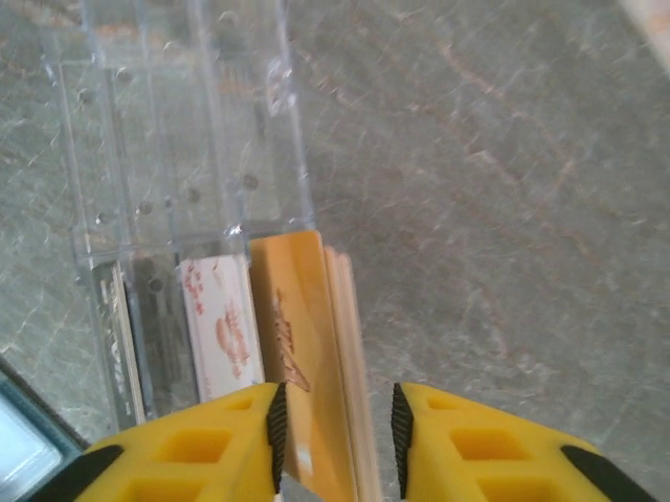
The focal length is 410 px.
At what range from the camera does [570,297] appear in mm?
268

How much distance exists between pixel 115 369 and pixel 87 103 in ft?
0.45

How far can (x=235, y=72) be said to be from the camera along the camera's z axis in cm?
22.1

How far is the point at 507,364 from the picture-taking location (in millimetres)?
258

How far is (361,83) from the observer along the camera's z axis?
237 millimetres

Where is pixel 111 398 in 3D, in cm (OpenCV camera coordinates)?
(-11.7, 7.8, 20.8)

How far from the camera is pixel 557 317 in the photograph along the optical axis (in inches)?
10.47

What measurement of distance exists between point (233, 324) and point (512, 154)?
0.683ft

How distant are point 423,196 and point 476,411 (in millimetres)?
183

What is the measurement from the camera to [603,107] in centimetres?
27.4

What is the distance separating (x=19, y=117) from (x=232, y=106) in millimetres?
103

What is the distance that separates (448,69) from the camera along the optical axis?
24.9cm

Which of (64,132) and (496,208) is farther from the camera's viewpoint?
(496,208)

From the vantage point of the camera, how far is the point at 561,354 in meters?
0.27

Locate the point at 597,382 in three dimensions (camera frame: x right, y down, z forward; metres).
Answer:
(0.174, 0.091, 0.273)

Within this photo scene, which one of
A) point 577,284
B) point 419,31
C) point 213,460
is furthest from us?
point 577,284

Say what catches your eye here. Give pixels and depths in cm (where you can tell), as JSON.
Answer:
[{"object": "acrylic stand", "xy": [178, 126]}, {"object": "upright orange card", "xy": [306, 335], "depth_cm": 12.4}]

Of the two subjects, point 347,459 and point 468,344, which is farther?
point 468,344
